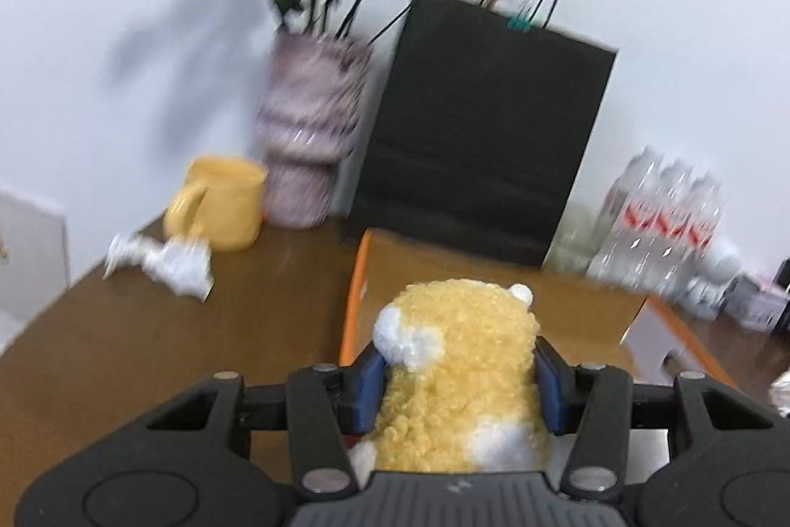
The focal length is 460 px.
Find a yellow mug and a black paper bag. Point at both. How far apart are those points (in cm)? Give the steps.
Yellow mug: pixel (219, 205), depth ≈ 42.8 cm
Black paper bag: pixel (482, 132), depth ≈ 53.0 cm
Offset across the image ≈ 29.0 cm
Depth offset = 53.0 - 42.8 = 10.2 cm
Straight-line distance = sqrt(offset across the image^2 + depth offset^2) = sqrt(29.0^2 + 10.2^2) = 30.7 cm
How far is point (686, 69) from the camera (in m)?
0.623
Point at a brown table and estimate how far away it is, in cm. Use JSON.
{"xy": [128, 345], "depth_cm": 27.5}
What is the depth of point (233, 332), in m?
0.341
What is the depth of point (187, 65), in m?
0.564
